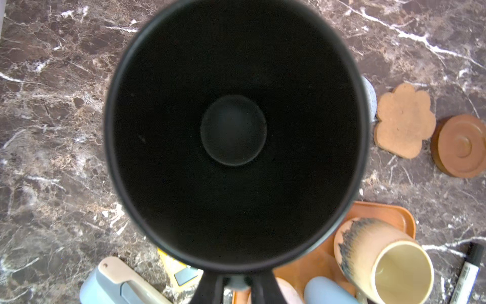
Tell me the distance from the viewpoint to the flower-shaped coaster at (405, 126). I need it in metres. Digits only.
0.309
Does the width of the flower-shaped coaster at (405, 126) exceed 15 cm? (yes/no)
No.
